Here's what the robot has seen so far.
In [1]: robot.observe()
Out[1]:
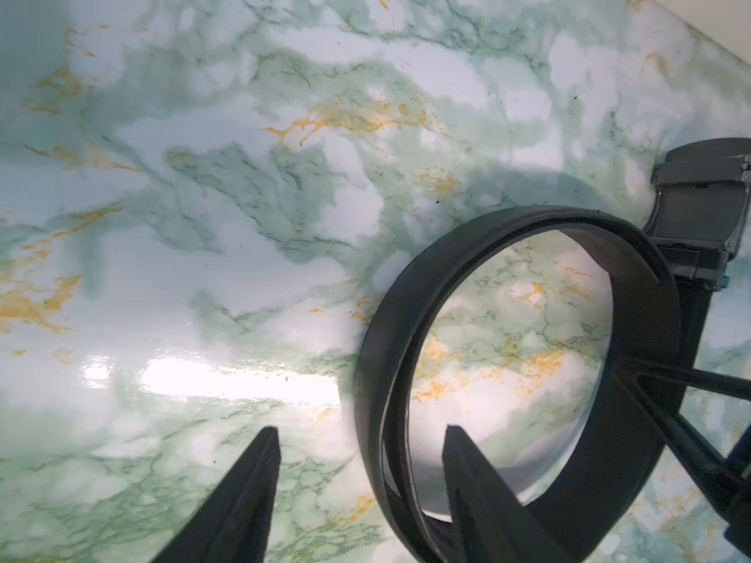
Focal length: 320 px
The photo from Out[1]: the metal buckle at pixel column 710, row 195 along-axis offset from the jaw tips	4.7 inches
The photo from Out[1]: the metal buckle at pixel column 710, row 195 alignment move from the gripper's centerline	right by 8.2 inches, up by 1.6 inches
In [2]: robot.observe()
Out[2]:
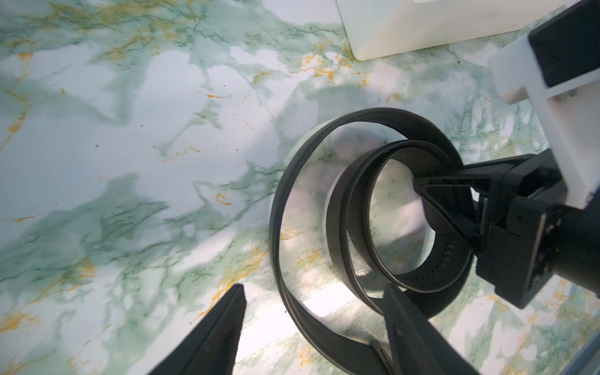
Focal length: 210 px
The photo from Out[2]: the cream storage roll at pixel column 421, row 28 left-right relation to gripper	right
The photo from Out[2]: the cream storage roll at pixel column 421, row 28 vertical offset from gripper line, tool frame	up by 4.5 inches
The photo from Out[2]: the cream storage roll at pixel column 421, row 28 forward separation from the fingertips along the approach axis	6.1 inches
